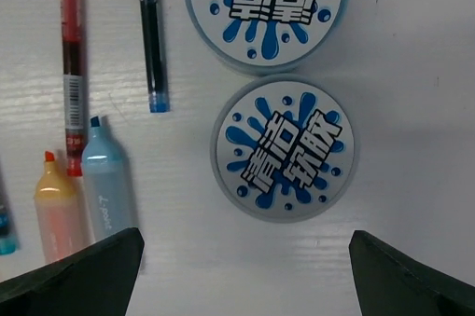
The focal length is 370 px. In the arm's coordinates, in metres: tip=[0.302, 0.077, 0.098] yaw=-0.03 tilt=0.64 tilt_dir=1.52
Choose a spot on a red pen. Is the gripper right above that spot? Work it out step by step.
Red pen: pixel (75, 48)
Spot straight below the gripper: (247, 192)
Error right in the image ≈ -0.094 m
Error up in the image ≈ 0.084 m
Image right, in the arm's axes = (cos(yaw), sin(yaw)) = (cos(-0.03), sin(-0.03)) = (1.000, -0.030)
Image up, in the arm's axes = (-sin(yaw), cos(yaw)) = (0.030, 1.000)
Move = error right * image right + error up * image up = -0.094 * (1.000, -0.030) + 0.084 * (0.030, 1.000) = (-0.091, 0.087) m
Target = tip + move = (0.302, 0.077) + (-0.091, 0.087) = (0.211, 0.164) m
Distance to move = sqrt((-0.091)^2 + 0.087^2) = 0.126 m
Lined up (within 0.02 m)? 0.126 >= 0.02, so no
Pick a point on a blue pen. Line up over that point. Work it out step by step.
Blue pen: pixel (104, 166)
Spot straight below the gripper: (247, 192)
Error right in the image ≈ -0.083 m
Error up in the image ≈ 0.020 m
Image right, in the arm's axes = (cos(yaw), sin(yaw)) = (cos(-0.03), sin(-0.03)) = (1.000, -0.030)
Image up, in the arm's axes = (-sin(yaw), cos(yaw)) = (0.030, 1.000)
Move = error right * image right + error up * image up = -0.083 * (1.000, -0.030) + 0.020 * (0.030, 1.000) = (-0.082, 0.022) m
Target = tip + move = (0.302, 0.077) + (-0.082, 0.022) = (0.220, 0.099) m
Distance to move = sqrt((-0.082)^2 + 0.022^2) = 0.085 m
Lined up before the move (within 0.02 m)? 0.085 >= 0.02, so no
